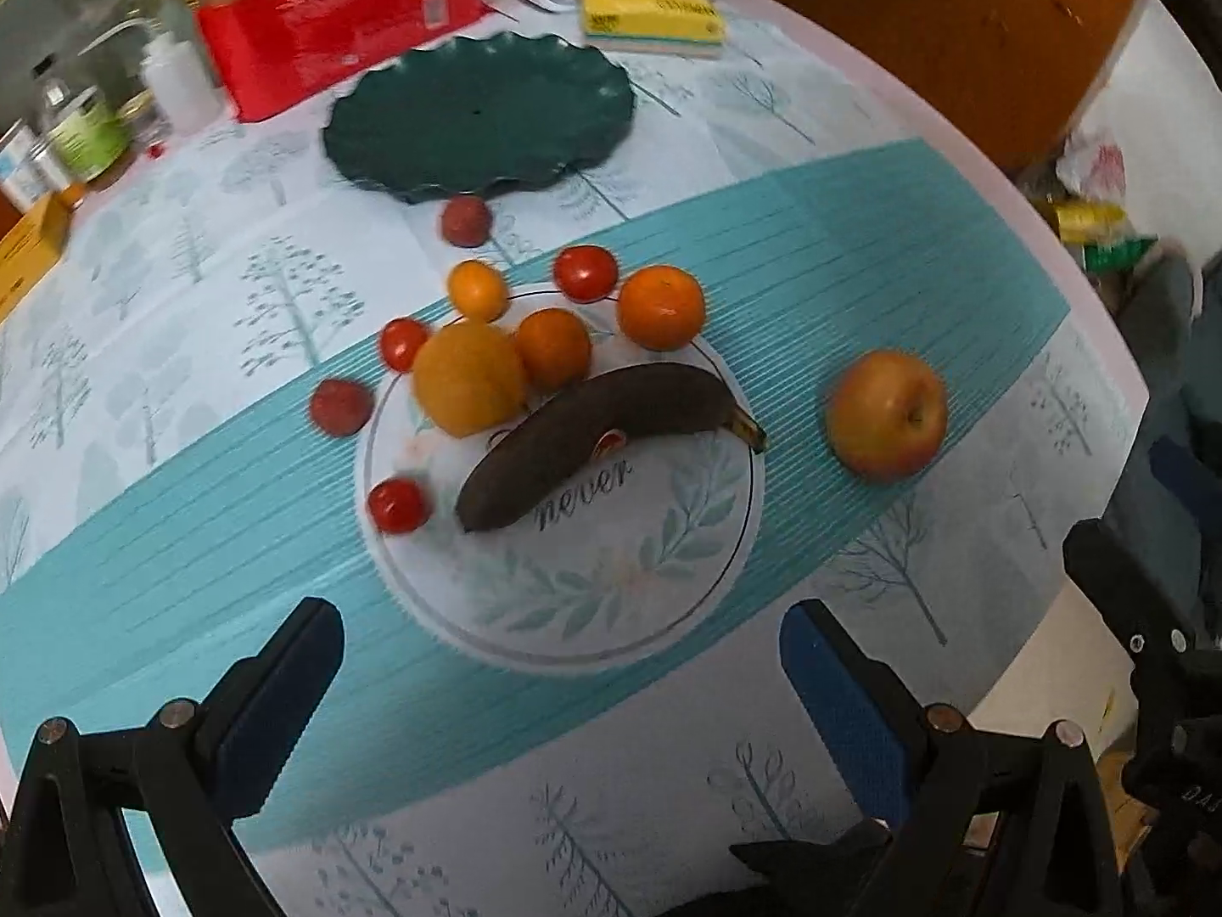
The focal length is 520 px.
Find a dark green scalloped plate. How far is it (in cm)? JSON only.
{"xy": [466, 115], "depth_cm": 34.2}
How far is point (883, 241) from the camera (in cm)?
30.8
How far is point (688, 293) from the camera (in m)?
0.249
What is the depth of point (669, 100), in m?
0.360
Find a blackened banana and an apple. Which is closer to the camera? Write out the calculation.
Blackened banana: at (650, 399), depth ~ 23.8 cm
Apple: at (886, 411), depth ~ 20.5 cm
Depths: 20.5 < 23.8
Closer to the camera: apple
